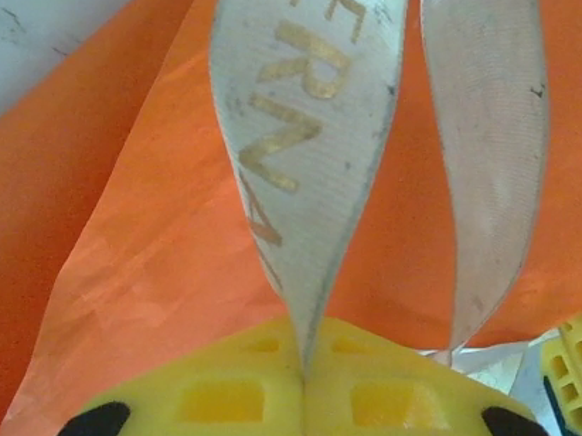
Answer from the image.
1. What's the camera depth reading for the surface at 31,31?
4.4in
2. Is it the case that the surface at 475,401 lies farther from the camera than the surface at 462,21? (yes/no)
no
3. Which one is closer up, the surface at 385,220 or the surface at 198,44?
the surface at 198,44
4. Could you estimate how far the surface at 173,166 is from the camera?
5.3in
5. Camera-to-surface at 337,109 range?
3.3in
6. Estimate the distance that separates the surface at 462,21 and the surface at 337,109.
2.3in
